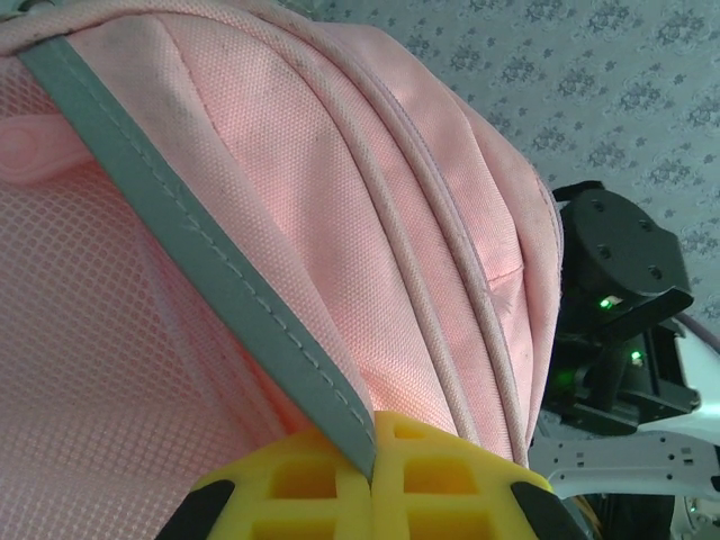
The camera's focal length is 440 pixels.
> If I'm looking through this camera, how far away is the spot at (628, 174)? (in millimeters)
About 659 millimeters
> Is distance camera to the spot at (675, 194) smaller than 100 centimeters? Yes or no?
Yes
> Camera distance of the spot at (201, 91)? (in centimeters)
About 9.4 centimeters
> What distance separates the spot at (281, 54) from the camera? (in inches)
About 4.2 inches
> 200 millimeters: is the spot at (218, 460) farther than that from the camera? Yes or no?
No
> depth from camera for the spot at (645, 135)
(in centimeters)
About 62.8 centimeters
